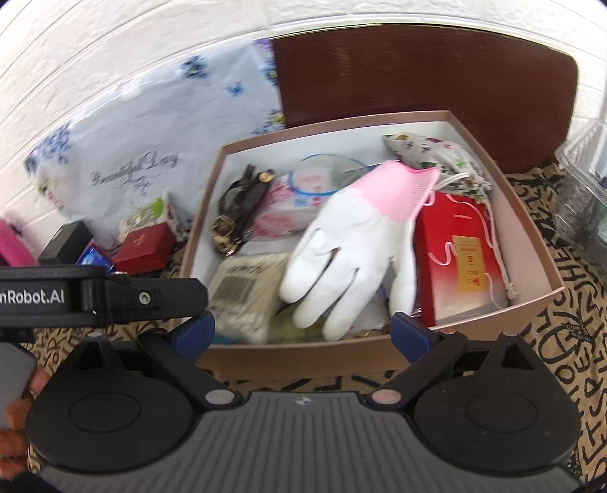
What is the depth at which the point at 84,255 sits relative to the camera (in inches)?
15.84

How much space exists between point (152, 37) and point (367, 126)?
303 millimetres

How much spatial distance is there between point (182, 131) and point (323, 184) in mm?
199

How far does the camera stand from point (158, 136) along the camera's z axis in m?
0.321

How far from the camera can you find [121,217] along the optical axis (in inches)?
16.80

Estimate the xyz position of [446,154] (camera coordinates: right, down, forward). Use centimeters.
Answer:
(14.0, -9.4, 24.5)

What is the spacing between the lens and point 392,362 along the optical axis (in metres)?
0.216

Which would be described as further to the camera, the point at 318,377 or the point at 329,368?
the point at 318,377

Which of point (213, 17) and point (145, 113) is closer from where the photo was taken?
point (213, 17)

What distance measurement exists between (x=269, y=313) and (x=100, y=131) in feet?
1.146

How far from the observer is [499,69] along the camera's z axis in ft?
0.829

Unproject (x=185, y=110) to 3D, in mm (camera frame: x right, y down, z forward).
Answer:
(-149, -173, 299)

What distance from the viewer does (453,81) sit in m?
0.277

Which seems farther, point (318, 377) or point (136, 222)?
point (136, 222)

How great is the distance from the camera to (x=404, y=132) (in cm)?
32.0

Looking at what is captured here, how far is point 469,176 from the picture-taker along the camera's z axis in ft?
0.753

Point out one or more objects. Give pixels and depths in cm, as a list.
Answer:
- cardboard box [538, 261]: 17.0 cm
- floral drawstring pouch [436, 155]: 25.2 cm
- red packet [459, 261]: 21.7 cm
- pink cuff [394, 191]: 23.5 cm

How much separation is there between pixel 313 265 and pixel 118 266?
310 millimetres
